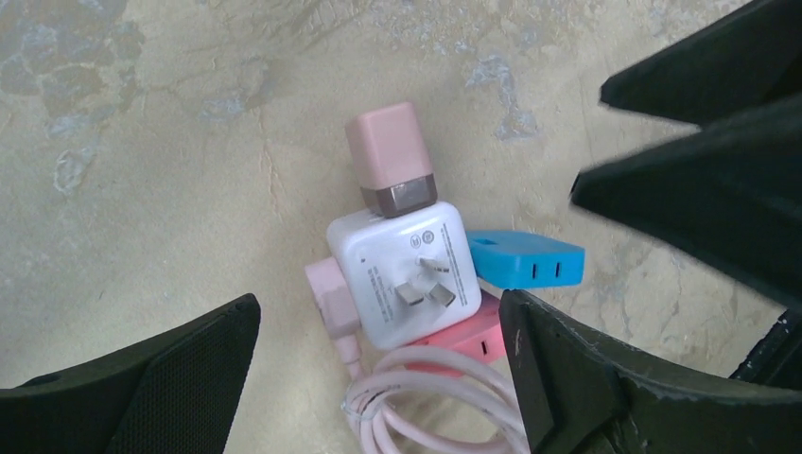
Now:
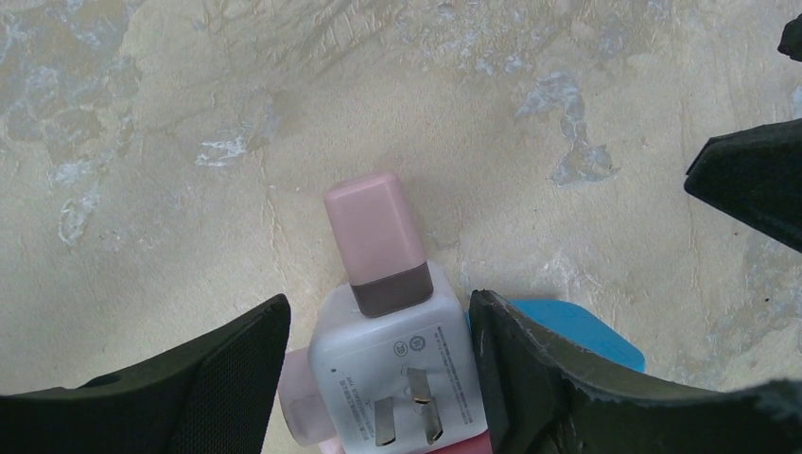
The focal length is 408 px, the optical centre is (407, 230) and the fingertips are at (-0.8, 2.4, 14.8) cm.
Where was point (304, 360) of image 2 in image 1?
[331, 261]
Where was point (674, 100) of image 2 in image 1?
[575, 79]
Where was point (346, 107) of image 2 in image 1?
[332, 75]
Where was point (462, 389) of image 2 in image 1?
[460, 275]
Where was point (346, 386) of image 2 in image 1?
[372, 274]
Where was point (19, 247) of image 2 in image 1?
[8, 197]
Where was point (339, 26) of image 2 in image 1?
[323, 9]
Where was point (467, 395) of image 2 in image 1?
[464, 281]
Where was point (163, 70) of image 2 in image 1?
[165, 36]
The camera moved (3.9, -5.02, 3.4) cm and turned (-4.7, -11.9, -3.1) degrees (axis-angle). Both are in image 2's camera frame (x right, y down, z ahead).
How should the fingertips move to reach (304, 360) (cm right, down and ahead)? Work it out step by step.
In image 1: (331, 261)
Lens distortion: small
With the camera's turn undone = (331, 261) rotated by (4.7, 11.9, 3.1) degrees = (416, 225)
Disparity in y = 225 - 360 = -135 px
Pixels from centre = 225 - 230 = -5 px
Depth = (focal length · move down - pixels from centre · move ahead) / disparity = (408 · (-5.02) - (-5) · 3.4) / (-135) = (-2048.16 - (-17)) / (-135) = -2031.16 / (-135) = 15.0 cm
Right of the camera = (x - centre x) · depth / focal length = (304 - 407) · 15.0 / 408 = -3.8 cm
Down from the camera = (y - centre y) · depth / focal length = (360 - 230) · 15.0 / 408 = 4.8 cm
Offset = (right, down, depth) - fingertips = (-3.8, 4.8, 15.0) - (-0.8, 2.4, 14.8) = (-3.0, 2.4, 0.2) cm
Would the fingertips close on that exact spot? maybe
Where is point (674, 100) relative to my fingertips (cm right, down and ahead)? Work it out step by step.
In image 1: (575, 79)
Lens distortion: small
With the camera's turn undone = (575, 79) rotated by (4.7, 11.9, 3.1) degrees = (705, 31)
Disparity in y = 31 - 100 = -69 px
Pixels from centre = 31 - 230 = -199 px
Depth = (focal length · move down - pixels from centre · move ahead) / disparity = (408 · (-5.02) - (-199) · 3.4) / (-69) = (-2048.16 - (-676.6)) / (-69) = -1371.56 / (-69) = 19.9 cm
Right of the camera ≈ 13.2 cm
Down from the camera ≈ -6.4 cm
Offset = (right, down, depth) - fingertips = (13.2, -6.4, 19.9) - (-0.8, 2.4, 14.8) = (14.0, -8.8, 5.1) cm
Would the fingertips close on that exact spot? no
